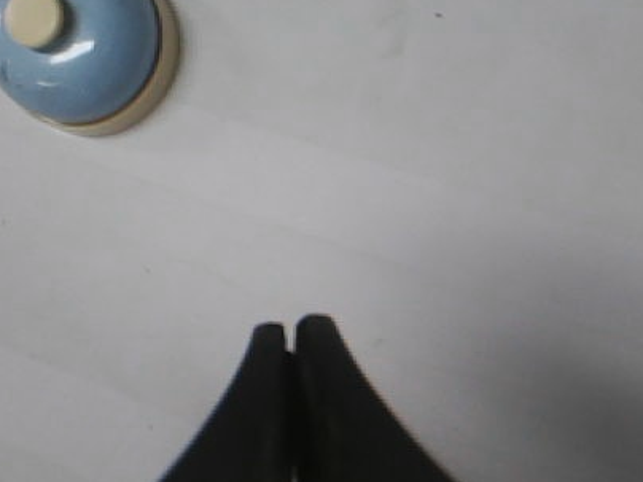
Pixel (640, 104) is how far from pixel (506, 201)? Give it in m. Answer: 0.053 m
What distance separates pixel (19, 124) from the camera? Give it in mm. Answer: 283 mm
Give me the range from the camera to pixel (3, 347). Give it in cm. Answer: 28.2 cm
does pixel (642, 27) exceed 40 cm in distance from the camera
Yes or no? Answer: No
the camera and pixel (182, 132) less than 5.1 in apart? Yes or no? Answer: No
